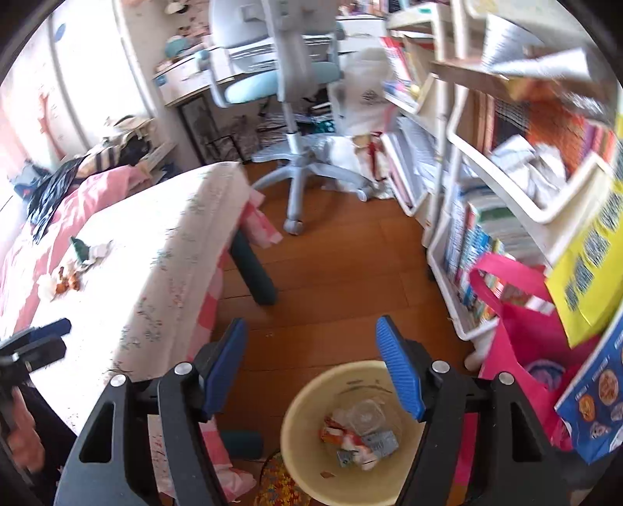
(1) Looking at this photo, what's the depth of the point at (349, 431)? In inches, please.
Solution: 14.8
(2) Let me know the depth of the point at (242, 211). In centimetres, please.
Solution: 42.7
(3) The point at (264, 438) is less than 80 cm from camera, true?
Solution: yep
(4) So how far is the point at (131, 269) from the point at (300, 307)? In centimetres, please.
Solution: 48.6
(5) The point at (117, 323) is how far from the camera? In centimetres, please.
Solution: 19.9
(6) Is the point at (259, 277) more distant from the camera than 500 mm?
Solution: yep
